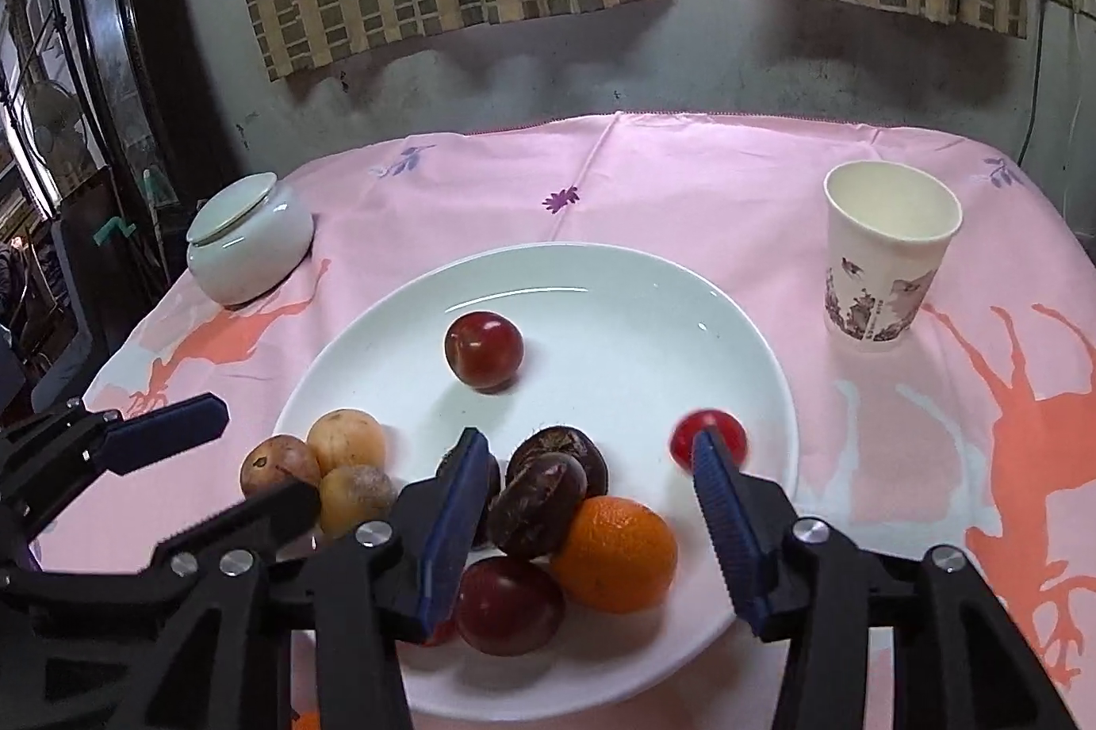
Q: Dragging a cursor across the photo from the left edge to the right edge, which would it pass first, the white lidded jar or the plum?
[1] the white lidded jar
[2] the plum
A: 1
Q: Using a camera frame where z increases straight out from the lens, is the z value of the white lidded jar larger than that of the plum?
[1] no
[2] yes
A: 2
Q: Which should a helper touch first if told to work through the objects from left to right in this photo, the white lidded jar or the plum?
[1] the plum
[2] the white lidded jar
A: 2
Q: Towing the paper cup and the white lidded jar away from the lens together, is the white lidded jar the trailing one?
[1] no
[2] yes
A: 1
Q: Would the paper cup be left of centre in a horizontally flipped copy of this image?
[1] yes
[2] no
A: 1
